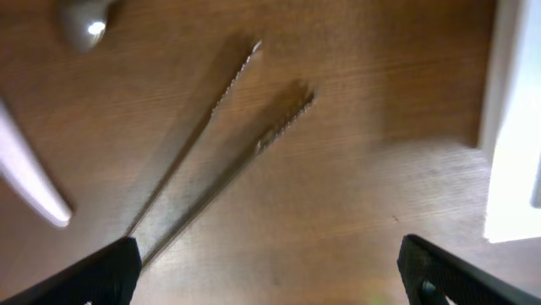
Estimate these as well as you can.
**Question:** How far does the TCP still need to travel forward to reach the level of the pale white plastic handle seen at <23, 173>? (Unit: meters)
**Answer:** around 0.086 m

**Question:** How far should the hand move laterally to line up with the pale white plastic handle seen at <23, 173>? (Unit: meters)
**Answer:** left 0.166 m

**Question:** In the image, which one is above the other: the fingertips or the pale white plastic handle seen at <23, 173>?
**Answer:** the pale white plastic handle seen at <23, 173>

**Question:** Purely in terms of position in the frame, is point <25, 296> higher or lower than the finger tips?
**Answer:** lower

